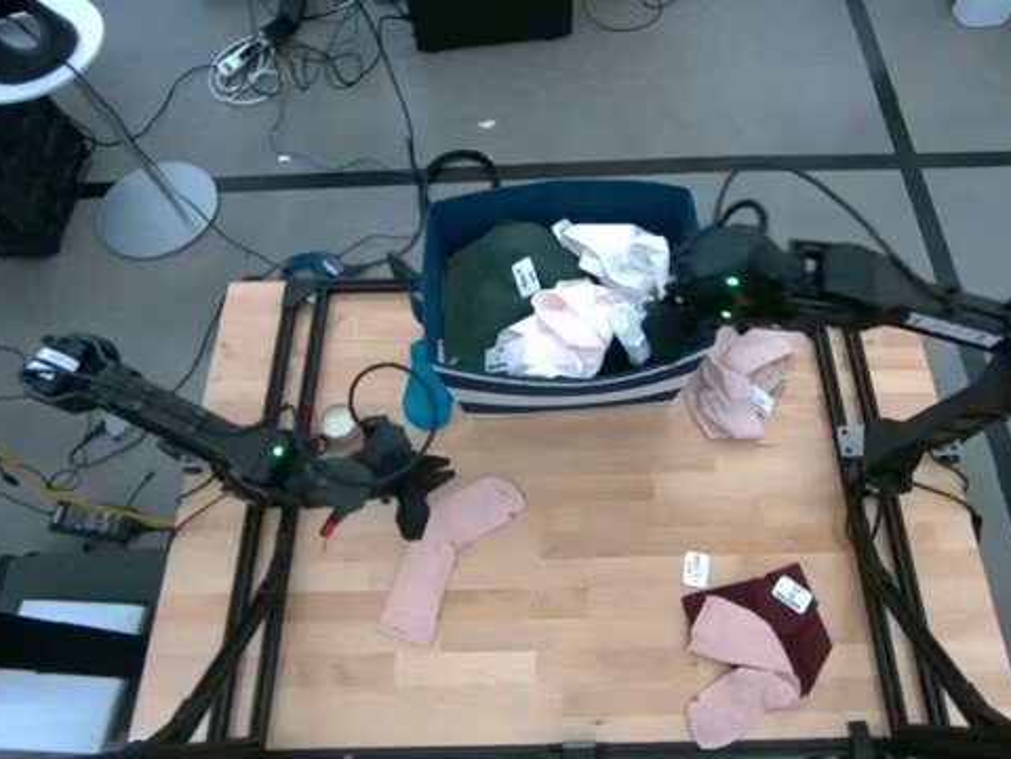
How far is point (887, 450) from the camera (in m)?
0.90
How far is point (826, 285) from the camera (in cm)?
62.2
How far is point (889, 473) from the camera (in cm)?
91.1
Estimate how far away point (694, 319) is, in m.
0.75
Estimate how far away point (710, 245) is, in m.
0.65
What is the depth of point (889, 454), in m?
0.89
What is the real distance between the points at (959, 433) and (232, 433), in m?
0.87
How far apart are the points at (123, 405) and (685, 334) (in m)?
0.62
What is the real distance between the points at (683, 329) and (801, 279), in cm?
14.4
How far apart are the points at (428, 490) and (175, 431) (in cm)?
31.4
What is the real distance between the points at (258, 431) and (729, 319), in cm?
56.2
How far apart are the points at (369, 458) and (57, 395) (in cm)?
34.1
